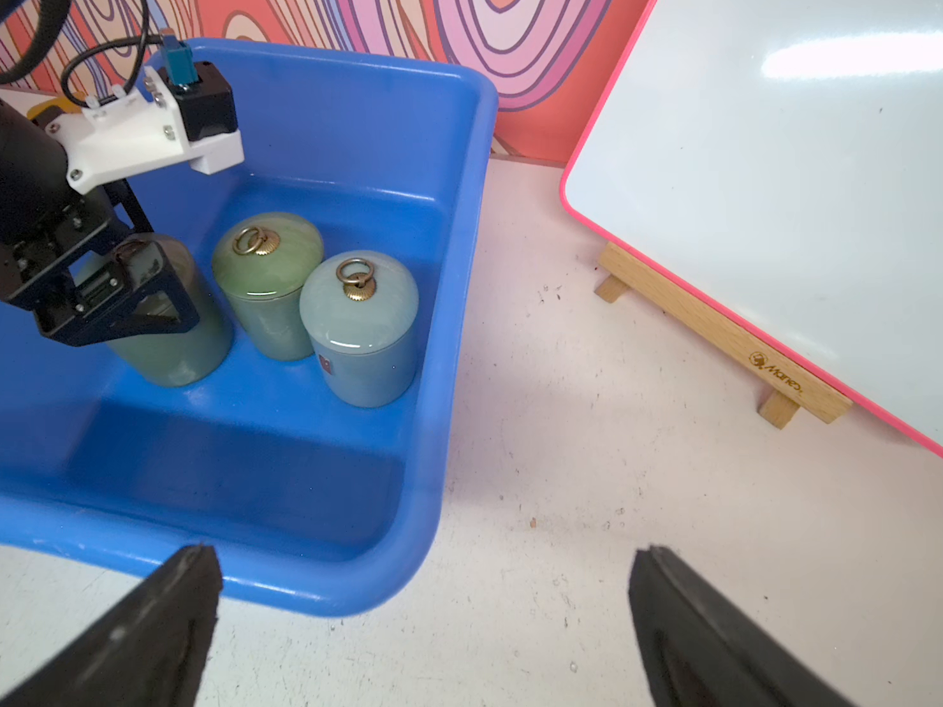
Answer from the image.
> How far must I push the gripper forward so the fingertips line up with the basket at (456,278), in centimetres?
18.0 centimetres
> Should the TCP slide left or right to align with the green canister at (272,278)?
left
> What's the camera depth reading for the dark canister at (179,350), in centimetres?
31.9 centimetres
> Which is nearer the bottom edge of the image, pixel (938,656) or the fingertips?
pixel (938,656)
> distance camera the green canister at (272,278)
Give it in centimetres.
29.5 centimetres
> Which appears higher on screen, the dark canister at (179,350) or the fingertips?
the dark canister at (179,350)
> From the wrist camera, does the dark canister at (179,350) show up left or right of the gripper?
left
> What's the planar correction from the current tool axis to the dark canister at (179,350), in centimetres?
19.2 centimetres left and 6.9 centimetres down
